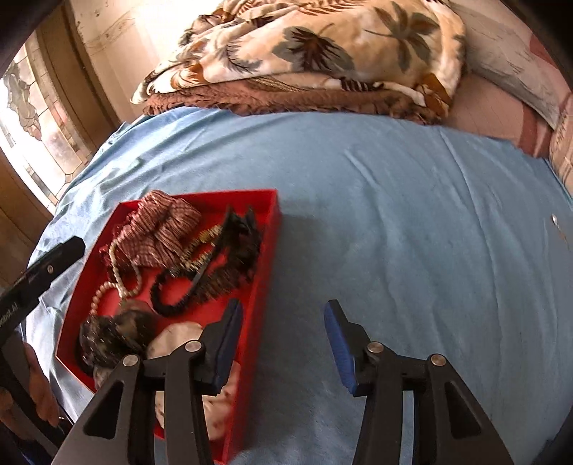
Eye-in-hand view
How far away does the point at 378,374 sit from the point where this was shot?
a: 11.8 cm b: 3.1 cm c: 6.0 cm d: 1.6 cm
c

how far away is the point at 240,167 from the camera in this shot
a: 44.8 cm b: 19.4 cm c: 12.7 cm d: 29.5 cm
d

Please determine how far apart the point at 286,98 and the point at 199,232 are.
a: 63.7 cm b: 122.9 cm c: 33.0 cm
c

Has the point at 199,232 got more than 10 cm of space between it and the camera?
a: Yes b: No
a

